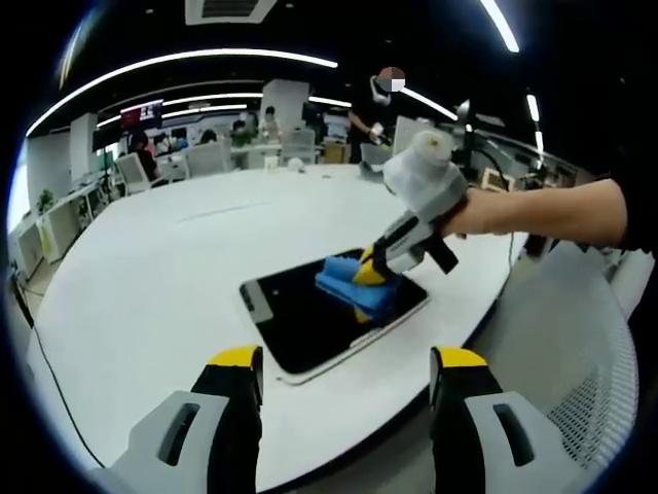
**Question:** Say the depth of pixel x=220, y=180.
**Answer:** approximately 85.3 cm

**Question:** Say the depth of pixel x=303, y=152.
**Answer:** approximately 287.4 cm

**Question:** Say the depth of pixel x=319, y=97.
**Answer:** approximately 449.9 cm

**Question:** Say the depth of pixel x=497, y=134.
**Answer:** approximately 346.4 cm

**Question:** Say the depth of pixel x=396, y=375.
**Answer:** approximately 19.2 cm

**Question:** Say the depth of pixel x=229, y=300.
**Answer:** approximately 25.8 cm

